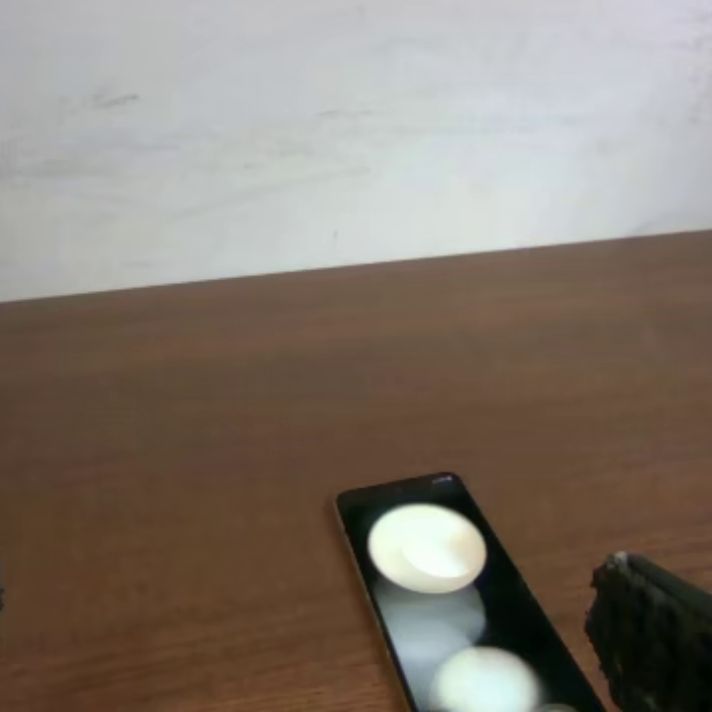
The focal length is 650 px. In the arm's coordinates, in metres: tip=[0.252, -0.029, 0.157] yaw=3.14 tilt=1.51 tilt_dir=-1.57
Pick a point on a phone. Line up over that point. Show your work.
Phone: pixel (476, 651)
Spot straight below the gripper: below the picture
Gap right in the picture ≈ 0.060 m
Gap up in the picture ≈ 0.104 m
Picture right, in the arm's axes = (cos(yaw), sin(yaw)) = (cos(3.14), sin(3.14)) = (-1.000, 0.002)
Picture up, in the arm's axes = (-sin(yaw), cos(yaw)) = (-0.002, -1.000)
Move = gap right * picture right + gap up * picture up = 0.060 * (-1.000, 0.002) + 0.104 * (-0.002, -1.000) = (-0.060, -0.104) m
Target = tip + move = (0.252, -0.029) + (-0.060, -0.104) = (0.192, -0.133) m
Distance to move = sqrt((-0.060)^2 + (-0.104)^2) = 0.120 m
Lined up to begin with (within 0.02 m)? 0.120 >= 0.02, so no
